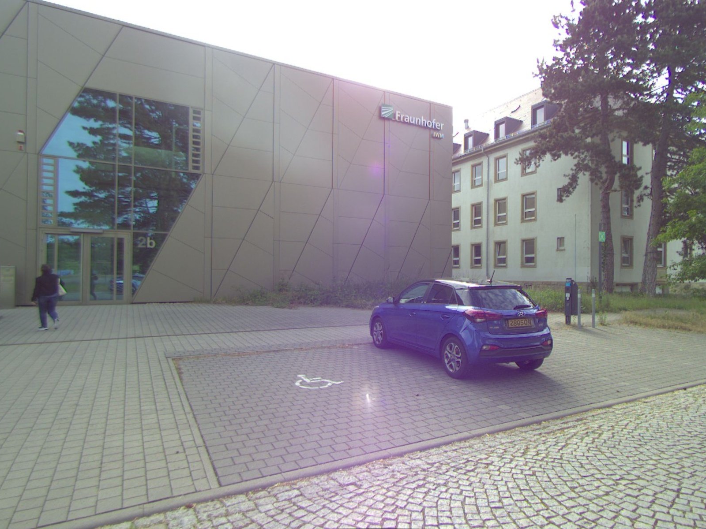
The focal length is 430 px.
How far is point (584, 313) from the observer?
49.1 ft

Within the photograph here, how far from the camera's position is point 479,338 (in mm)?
6238

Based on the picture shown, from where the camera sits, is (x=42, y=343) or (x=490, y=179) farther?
(x=490, y=179)

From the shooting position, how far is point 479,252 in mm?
37550

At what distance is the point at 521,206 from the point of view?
3364 cm

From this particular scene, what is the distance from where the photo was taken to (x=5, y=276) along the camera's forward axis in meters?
14.3

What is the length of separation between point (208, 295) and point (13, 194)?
6.85 meters

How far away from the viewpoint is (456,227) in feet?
133

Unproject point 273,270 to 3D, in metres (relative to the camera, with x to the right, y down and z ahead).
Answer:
(-3.35, 0.26, 18.78)

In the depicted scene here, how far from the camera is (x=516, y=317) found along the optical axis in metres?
6.59

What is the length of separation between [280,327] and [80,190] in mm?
34841

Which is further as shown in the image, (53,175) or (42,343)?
(53,175)

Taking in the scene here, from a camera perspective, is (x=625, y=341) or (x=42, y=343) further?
(x=625, y=341)

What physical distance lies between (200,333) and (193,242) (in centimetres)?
824

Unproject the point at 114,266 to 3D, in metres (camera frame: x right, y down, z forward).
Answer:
(-8.62, 0.06, 16.36)

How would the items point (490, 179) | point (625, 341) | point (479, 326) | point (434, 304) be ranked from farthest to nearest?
point (490, 179)
point (625, 341)
point (434, 304)
point (479, 326)

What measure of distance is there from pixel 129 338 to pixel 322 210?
1155 centimetres

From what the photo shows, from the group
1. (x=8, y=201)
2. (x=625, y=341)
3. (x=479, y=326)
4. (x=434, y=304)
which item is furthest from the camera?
(x=8, y=201)

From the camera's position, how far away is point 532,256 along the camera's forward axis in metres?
32.4

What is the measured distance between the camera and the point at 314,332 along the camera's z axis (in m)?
10.2

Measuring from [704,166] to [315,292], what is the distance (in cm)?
1390

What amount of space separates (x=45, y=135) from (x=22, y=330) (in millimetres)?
8419

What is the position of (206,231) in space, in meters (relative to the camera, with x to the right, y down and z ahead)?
(-5.76, -1.26, 17.63)
